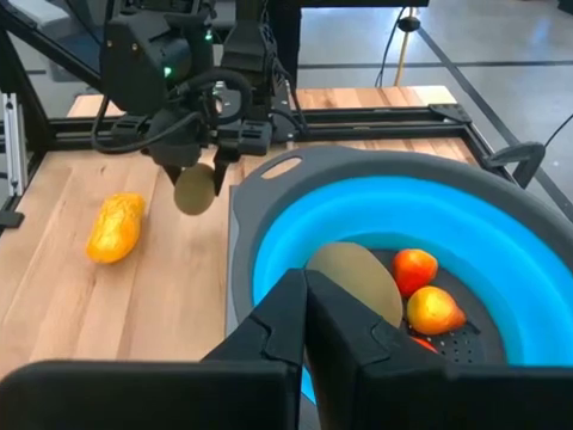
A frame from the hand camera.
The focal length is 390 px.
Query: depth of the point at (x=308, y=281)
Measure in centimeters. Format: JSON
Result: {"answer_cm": 9.5}
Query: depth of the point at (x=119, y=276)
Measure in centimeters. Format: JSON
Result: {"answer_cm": 46.8}
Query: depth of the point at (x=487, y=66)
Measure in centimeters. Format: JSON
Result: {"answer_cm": 281.0}
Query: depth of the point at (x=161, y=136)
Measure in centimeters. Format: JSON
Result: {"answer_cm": 37.2}
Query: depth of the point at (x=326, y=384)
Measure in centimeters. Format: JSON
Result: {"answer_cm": 7.8}
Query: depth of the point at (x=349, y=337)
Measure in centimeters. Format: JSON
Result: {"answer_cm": 6.7}
